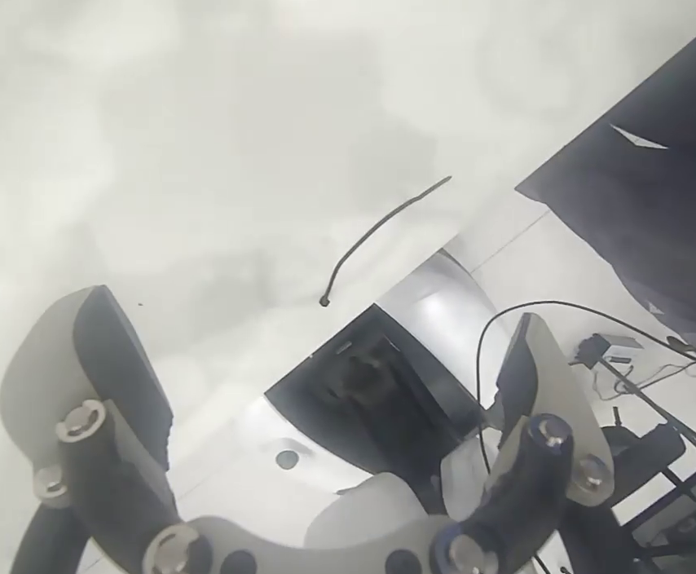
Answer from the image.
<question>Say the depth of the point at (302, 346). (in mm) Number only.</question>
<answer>237</answer>
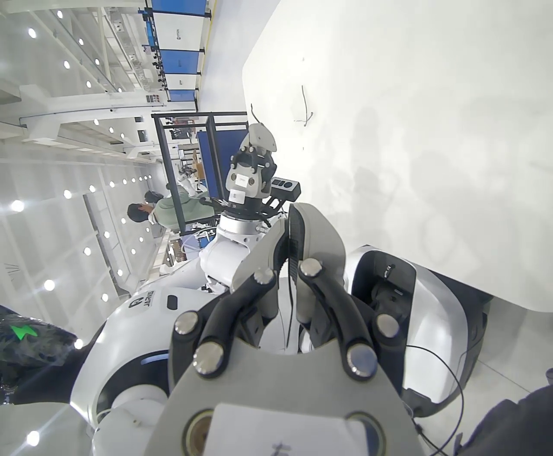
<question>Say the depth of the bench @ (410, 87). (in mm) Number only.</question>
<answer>281</answer>
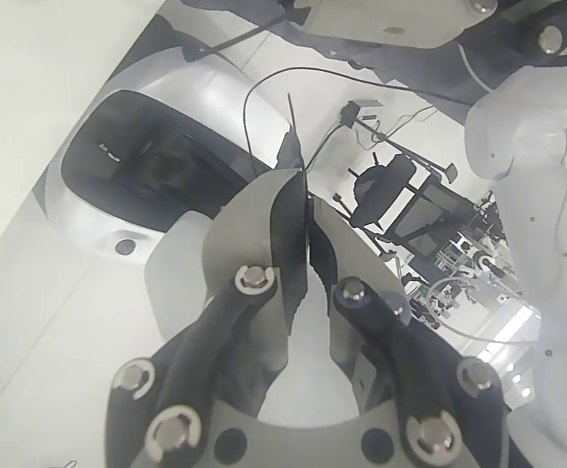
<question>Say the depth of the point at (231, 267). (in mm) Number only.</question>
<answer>94</answer>
